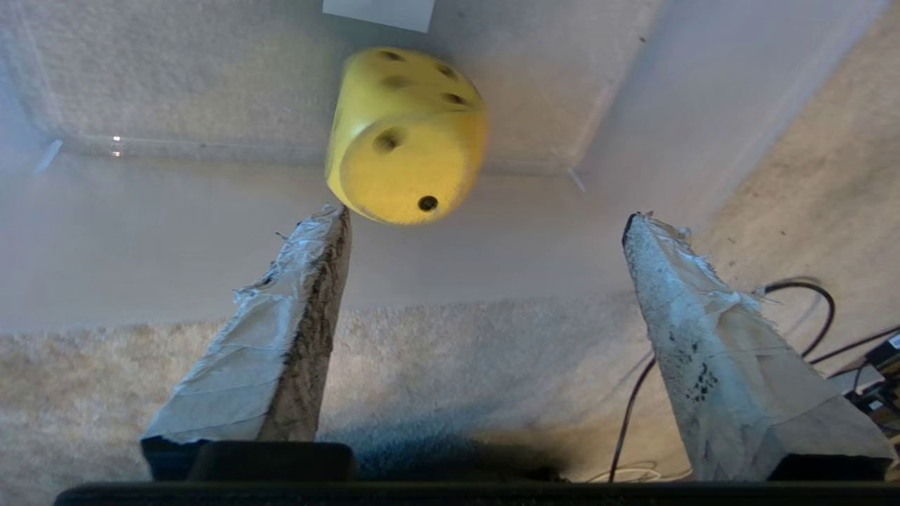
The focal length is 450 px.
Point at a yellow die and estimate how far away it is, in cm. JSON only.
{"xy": [406, 134], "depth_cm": 14.3}
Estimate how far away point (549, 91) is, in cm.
21.3
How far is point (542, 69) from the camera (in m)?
0.204
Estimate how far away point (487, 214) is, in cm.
26.0
